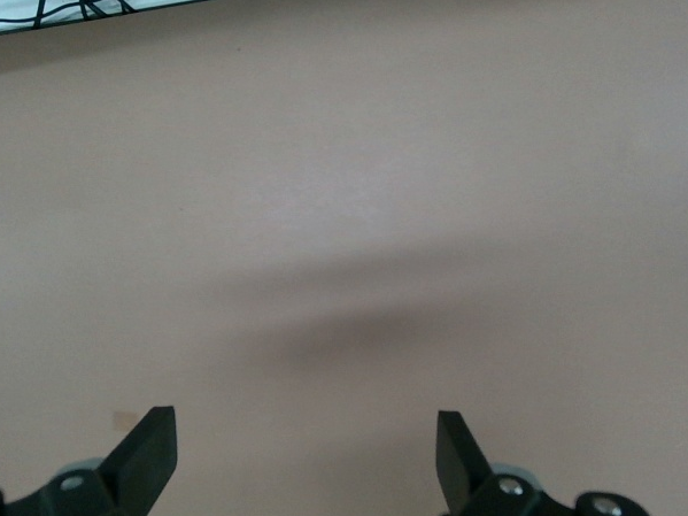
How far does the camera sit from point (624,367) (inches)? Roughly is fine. Somewhere near 20 in.
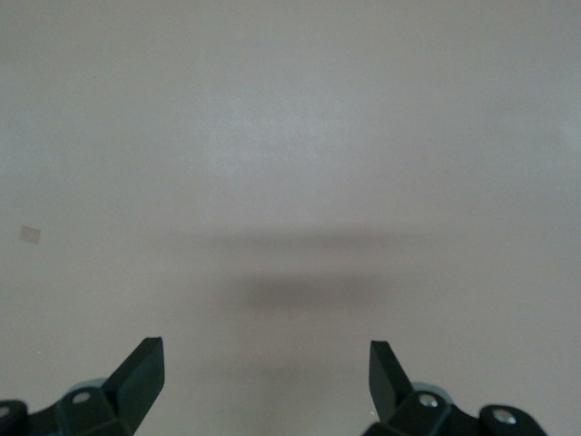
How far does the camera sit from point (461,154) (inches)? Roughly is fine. Somewhere near 21 in.
